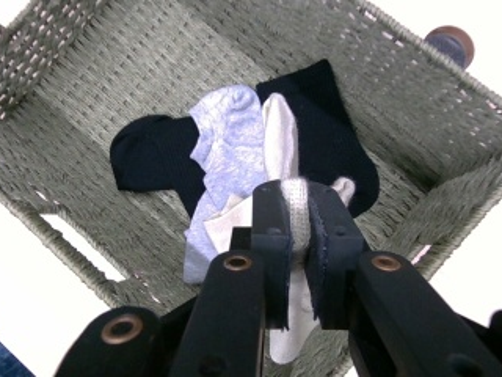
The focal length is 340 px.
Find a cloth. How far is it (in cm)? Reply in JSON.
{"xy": [228, 153], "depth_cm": 31.1}
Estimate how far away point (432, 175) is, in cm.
31.5
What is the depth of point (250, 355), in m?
0.049
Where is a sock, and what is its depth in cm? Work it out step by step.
Location: (152, 145)
Edge pixels: (149, 190), (175, 119)
Size in the image = √((175 − 149)² + (190 − 119)²) = 76 px
Physical size ≈ 7.2 cm
Depth = focal length × physical size ÷ size in the image = 340 × 7.2 ÷ 76 = 32.2 cm
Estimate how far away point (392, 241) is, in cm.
29.7
